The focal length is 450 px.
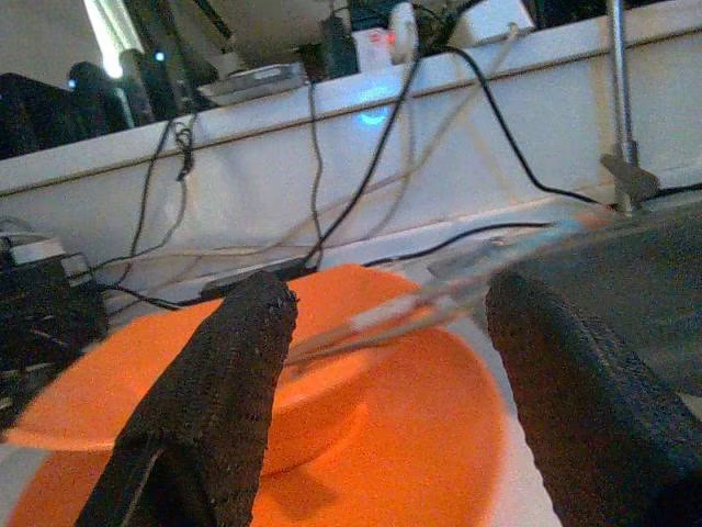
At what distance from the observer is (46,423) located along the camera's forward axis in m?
0.18

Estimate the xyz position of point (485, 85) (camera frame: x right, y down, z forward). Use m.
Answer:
(0.139, -0.192, 0.470)

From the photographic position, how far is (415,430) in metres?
0.20

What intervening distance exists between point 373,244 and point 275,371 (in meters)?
0.49

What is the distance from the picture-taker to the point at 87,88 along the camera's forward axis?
1.931ft

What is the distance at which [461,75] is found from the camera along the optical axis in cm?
52.7

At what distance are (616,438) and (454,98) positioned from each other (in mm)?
543

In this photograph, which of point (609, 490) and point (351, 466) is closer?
point (609, 490)

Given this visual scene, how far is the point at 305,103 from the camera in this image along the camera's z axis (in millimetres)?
533

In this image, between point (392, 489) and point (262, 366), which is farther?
point (392, 489)

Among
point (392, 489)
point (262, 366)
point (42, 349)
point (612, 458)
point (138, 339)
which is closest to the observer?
point (612, 458)

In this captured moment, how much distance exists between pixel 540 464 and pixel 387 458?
0.12 m

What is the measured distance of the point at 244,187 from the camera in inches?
22.31

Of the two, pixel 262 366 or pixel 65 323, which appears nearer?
pixel 262 366

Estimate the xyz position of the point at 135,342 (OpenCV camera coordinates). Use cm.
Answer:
(-13.5, 4.7, 27.2)

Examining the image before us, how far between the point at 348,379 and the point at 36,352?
0.47m

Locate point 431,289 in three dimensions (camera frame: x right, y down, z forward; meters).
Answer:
(0.033, 0.010, 0.190)

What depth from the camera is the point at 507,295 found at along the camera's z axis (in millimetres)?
97

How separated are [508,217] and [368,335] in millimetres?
438

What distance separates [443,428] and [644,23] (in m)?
0.57

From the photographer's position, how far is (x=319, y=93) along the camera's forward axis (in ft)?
1.75

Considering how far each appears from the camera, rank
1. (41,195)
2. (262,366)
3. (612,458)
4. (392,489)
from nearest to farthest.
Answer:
(612,458)
(262,366)
(392,489)
(41,195)

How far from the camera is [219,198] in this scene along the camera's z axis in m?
0.57
